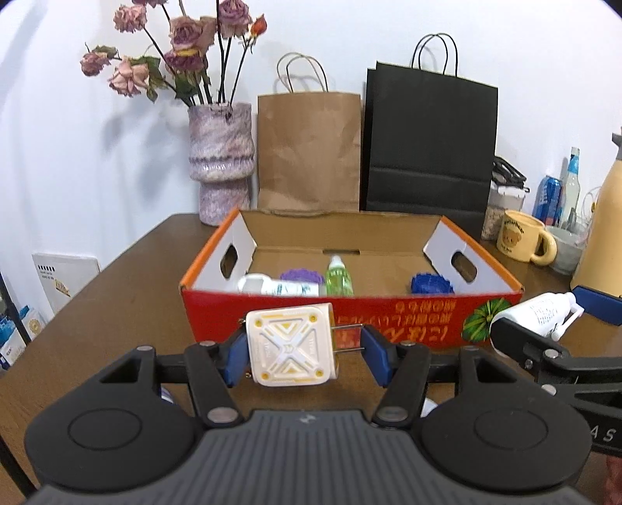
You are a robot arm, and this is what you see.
The z-distance from the camera to the spot at x=279, y=101 is 0.506 m.
Straight-line distance, the yellow mug at x=521, y=241 to the spot at x=388, y=442: 0.558 m.
The depth of the red cardboard box at x=388, y=322 is 0.240 m.
The brown paper bag at x=308, y=152 appears at a camera distance of 0.527 m.
In the real scene, the red cardboard box at x=388, y=322 and the mottled vase at x=219, y=163 are separated by 0.407 m, point to point.
A straight line from the brown paper bag at x=308, y=152 to the black paper bag at x=429, y=143 would be 0.228 m long.
The straight-line distance between the spot at x=228, y=499 and the spot at x=264, y=203 is 0.573 m.
The mottled vase at x=219, y=163 lies at roughly 0.487 m from the camera.
